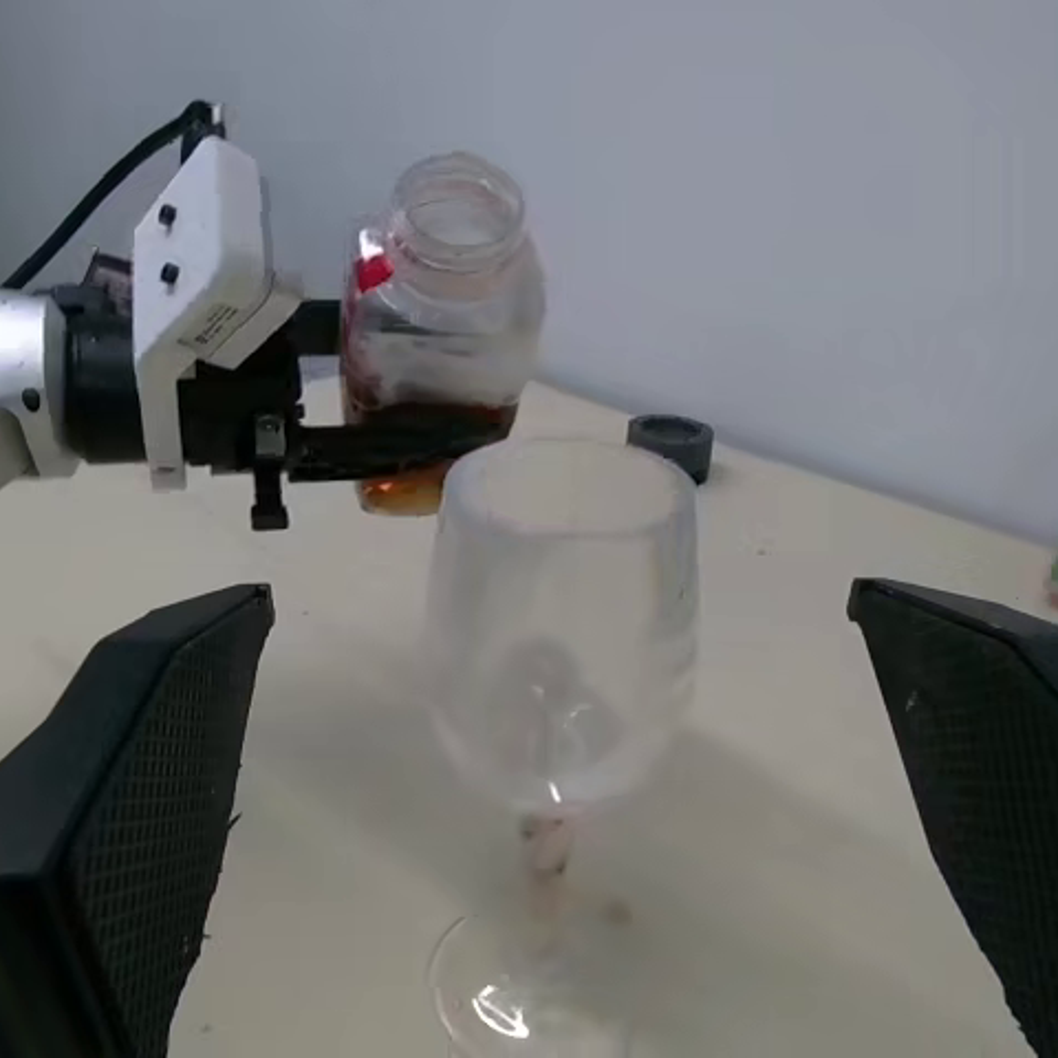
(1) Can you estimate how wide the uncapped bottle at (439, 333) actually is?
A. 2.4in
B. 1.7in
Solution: A
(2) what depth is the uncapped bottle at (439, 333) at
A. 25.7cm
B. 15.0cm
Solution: A
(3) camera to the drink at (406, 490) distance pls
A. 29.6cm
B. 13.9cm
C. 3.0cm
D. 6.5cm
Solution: A
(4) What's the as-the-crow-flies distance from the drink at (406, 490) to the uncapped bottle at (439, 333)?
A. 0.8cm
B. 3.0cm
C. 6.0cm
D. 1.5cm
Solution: C
